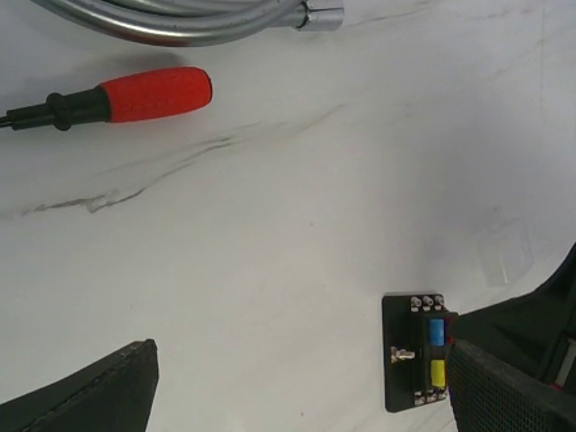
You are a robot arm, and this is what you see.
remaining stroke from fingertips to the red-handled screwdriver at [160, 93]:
5.9 in
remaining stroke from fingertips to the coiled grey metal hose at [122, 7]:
6.9 in
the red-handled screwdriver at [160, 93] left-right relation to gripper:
Left
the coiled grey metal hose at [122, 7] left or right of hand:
Left
